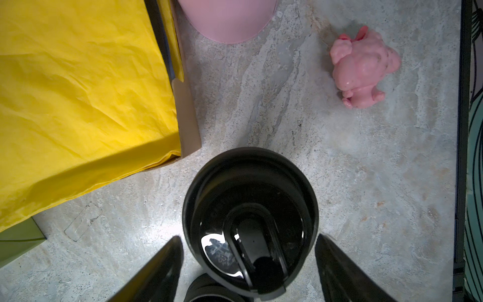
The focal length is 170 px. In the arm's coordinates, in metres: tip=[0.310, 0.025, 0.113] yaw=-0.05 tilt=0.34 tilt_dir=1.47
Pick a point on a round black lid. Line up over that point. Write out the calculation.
Round black lid: pixel (251, 188)
Going straight down, the gripper lands at: (246, 242)
Offset right in the picture: about 0.002 m
Offset up in the picture: about 0.030 m
Picture right, in the arm's axes = (cos(yaw), sin(yaw)) = (cos(-0.05), sin(-0.05)) = (0.999, -0.050)
Picture up, in the arm's axes = (-sin(yaw), cos(yaw)) = (0.050, 0.999)
Move = offset right * picture right + offset up * picture up = 0.002 * (0.999, -0.050) + 0.030 * (0.050, 0.999) = (0.003, 0.030) m
Target = tip + move = (0.310, 0.025) + (0.003, 0.030) = (0.313, 0.055) m
Distance to move = sqrt(0.003^2 + 0.030^2) = 0.030 m
Lined up already (within 0.02 m)? 0.030 >= 0.02, so no
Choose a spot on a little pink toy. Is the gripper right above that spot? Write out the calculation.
Little pink toy: pixel (363, 68)
Going straight down, the gripper lands at: (246, 242)
Offset right in the picture: about 0.103 m
Offset up in the picture: about 0.108 m
Picture right, in the arm's axes = (cos(yaw), sin(yaw)) = (cos(-0.05), sin(-0.05)) = (0.999, -0.050)
Picture up, in the arm's axes = (-sin(yaw), cos(yaw)) = (0.050, 0.999)
Move = offset right * picture right + offset up * picture up = 0.103 * (0.999, -0.050) + 0.108 * (0.050, 0.999) = (0.108, 0.103) m
Target = tip + move = (0.310, 0.025) + (0.108, 0.103) = (0.418, 0.128) m
Distance to move = sqrt(0.108^2 + 0.103^2) = 0.149 m
Lined up (within 0.02 m)? 0.149 >= 0.02, so no
